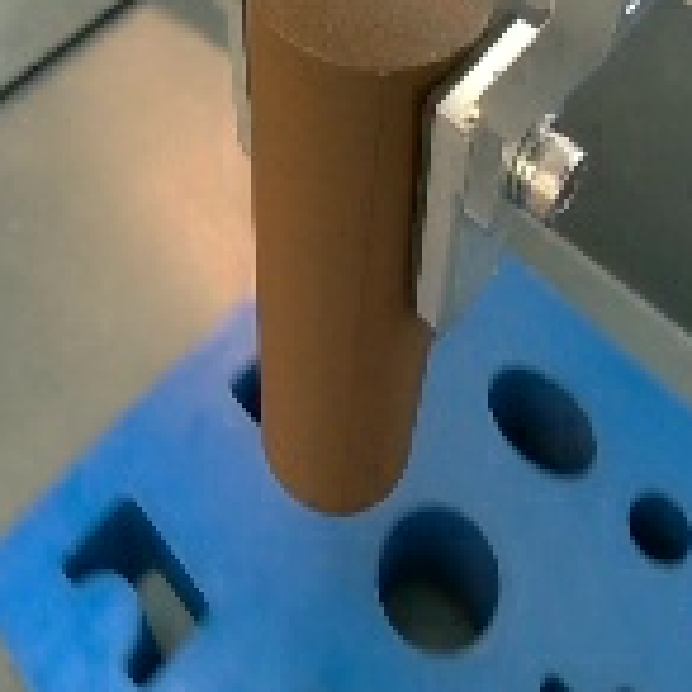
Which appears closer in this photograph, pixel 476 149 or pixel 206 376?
pixel 476 149

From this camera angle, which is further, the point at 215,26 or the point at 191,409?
the point at 215,26

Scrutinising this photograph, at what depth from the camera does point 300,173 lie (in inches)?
4.63

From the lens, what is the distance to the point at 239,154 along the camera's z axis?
0.43 m

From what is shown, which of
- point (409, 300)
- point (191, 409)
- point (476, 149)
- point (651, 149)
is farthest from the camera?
point (651, 149)

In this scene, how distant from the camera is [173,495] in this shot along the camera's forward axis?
0.896ft

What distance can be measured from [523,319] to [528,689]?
0.382 ft

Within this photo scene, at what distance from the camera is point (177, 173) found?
0.42m

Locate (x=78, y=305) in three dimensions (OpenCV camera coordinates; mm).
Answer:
(-139, -16, 379)

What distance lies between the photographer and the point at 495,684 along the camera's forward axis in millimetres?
241

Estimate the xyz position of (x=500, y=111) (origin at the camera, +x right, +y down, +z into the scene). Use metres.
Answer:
(0.021, -0.024, 0.102)

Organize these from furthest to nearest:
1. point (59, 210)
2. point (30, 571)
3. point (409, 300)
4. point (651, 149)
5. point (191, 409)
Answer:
1. point (59, 210)
2. point (651, 149)
3. point (191, 409)
4. point (30, 571)
5. point (409, 300)

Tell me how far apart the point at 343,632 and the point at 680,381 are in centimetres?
20.2

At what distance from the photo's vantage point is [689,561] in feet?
0.86

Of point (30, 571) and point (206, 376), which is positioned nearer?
point (30, 571)

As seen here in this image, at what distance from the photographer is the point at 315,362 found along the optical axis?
0.15 metres

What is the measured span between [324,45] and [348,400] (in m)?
0.06

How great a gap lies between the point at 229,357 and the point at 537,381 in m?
0.12

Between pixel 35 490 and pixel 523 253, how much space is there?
0.26 metres

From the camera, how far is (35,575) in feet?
0.85

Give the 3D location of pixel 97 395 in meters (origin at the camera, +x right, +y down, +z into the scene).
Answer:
(-0.120, 0.018, 0.353)

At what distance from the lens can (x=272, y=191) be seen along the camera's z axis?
0.410 feet

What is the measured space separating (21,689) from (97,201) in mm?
206
